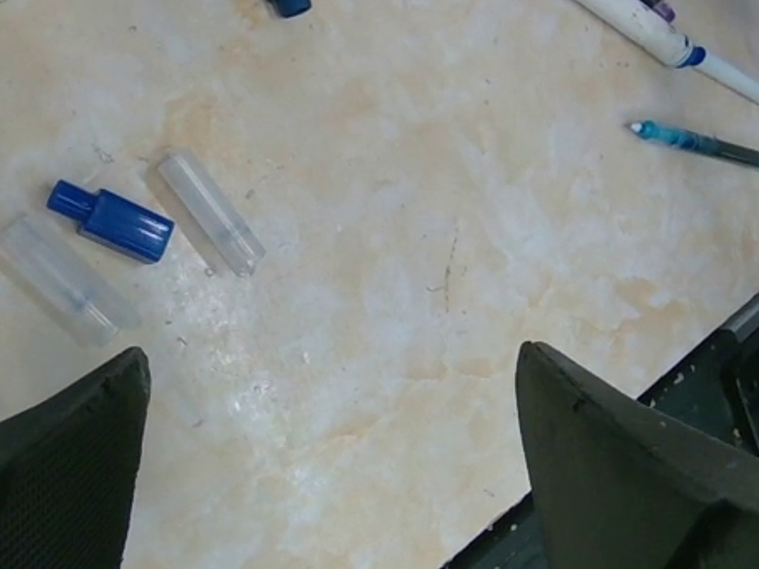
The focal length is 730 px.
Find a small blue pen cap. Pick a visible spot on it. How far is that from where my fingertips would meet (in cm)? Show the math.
Where the fingertips would meet: at (337, 362), depth ≈ 14.9 cm
Small blue pen cap: at (116, 221), depth ≈ 19.9 cm
Forward = object depth - fingertip depth = 19.9 - 14.9 = 5.0 cm
Right of the fingertips ≈ -6.1 cm
Down from the fingertips ≈ -3.2 cm
Distance = sqrt(forward^2 + right^2 + down^2) = sqrt(5.0^2 + (-6.1)^2 + (-3.2)^2) = 8.5 cm
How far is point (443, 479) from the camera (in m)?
0.266
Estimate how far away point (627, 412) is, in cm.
10.7
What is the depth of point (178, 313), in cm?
21.8
